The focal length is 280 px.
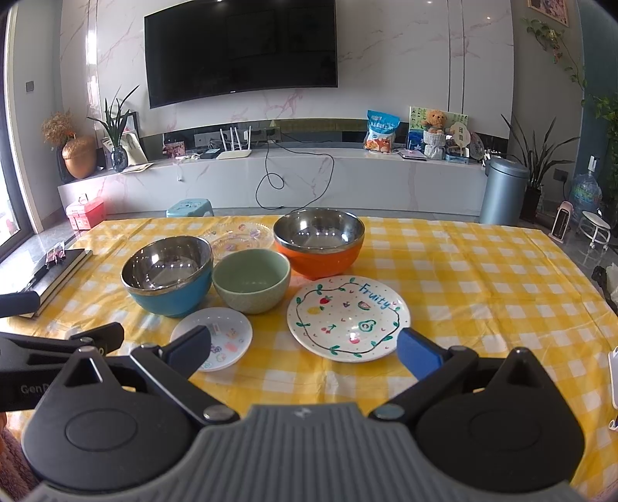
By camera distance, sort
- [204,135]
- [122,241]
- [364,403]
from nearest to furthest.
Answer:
[364,403] → [122,241] → [204,135]

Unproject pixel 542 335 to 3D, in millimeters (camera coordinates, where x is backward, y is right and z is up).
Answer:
(-285, 323, -103)

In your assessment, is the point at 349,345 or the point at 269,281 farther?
the point at 269,281

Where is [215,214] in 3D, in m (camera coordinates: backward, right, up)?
(-1.623, -0.522, 0.265)

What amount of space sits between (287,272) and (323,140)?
60.73 inches

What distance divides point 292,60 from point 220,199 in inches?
36.03

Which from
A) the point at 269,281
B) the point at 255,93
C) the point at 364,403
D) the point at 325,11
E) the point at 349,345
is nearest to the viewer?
the point at 364,403

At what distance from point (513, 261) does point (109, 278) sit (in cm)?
73.1

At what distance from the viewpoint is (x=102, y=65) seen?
4.523 feet

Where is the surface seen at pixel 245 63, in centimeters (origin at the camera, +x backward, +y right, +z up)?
(-134.0, -33.9, 111.5)

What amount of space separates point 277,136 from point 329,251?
152.2 centimetres

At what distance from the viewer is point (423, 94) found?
4.661 ft

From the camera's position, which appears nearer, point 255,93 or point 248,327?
point 248,327

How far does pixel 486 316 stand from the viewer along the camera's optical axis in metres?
0.331

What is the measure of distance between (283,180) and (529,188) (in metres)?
1.548

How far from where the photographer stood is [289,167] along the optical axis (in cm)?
151.9

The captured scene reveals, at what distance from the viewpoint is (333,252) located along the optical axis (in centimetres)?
35.1

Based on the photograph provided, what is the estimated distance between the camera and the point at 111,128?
1.529m

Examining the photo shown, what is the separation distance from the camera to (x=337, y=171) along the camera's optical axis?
150.4 cm

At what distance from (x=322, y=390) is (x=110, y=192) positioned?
208.2 centimetres

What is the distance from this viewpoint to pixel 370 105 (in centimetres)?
150.5

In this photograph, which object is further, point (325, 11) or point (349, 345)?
point (325, 11)

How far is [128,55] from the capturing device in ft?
4.432
